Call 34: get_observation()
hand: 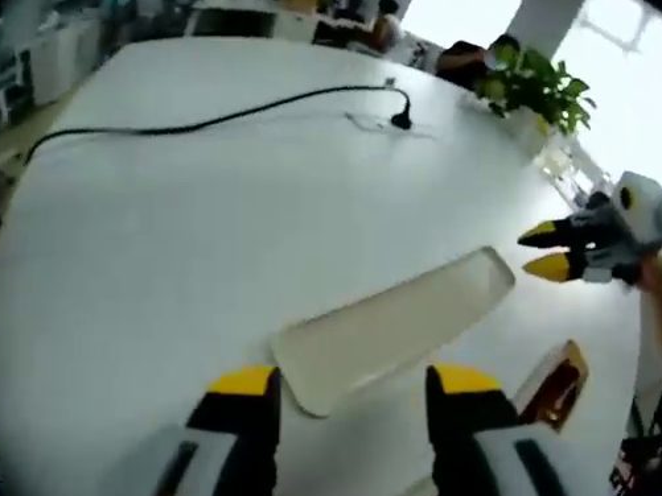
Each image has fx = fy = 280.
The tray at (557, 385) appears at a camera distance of 0.14 m.
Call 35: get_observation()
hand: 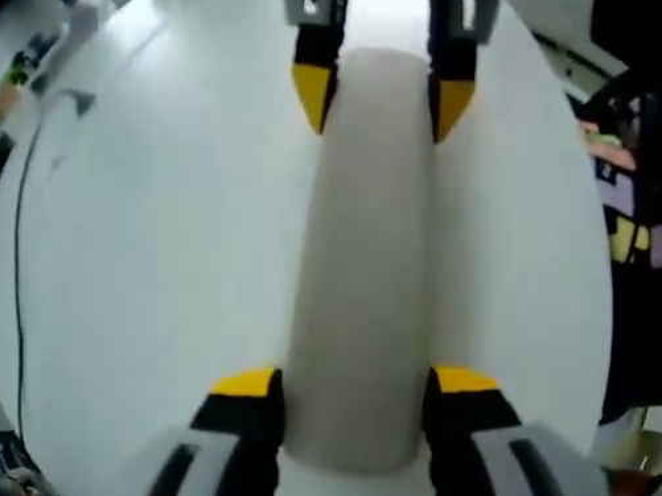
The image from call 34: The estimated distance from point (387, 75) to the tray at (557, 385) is 0.79 m.
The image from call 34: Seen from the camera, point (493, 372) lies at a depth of 0.17 m.
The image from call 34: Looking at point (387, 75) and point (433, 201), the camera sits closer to point (433, 201).
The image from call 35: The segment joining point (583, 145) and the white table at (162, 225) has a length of 0.35 m.
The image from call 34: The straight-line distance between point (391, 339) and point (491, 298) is 0.12 m.
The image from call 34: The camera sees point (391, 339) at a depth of 0.17 m.
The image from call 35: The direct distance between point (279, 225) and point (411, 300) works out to 0.09 m.
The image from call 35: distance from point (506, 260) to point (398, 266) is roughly 0.08 m
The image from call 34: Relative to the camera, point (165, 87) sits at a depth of 0.31 m.
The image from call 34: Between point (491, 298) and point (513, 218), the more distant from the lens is point (513, 218).
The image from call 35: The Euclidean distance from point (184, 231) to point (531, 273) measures 0.22 m.
